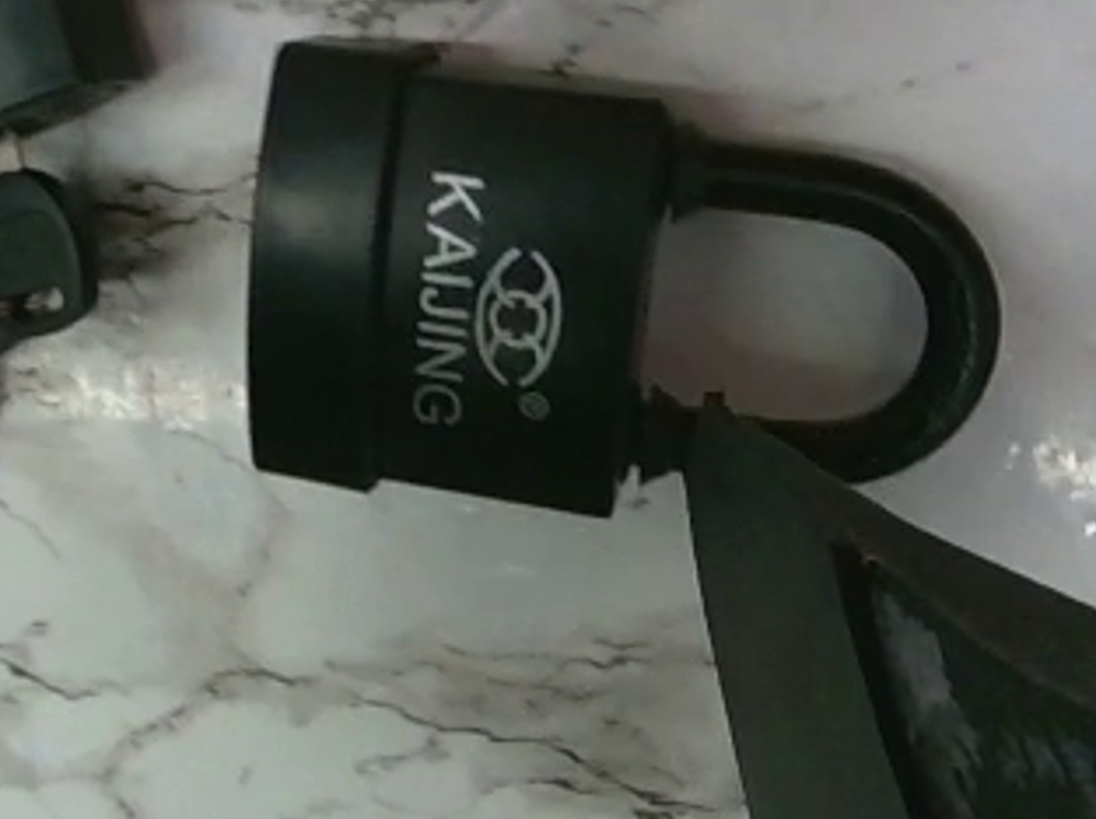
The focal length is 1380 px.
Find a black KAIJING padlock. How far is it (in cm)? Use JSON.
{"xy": [456, 229], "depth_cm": 16.2}
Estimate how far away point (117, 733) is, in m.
0.23
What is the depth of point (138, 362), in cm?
21.3
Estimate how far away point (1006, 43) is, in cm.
16.2
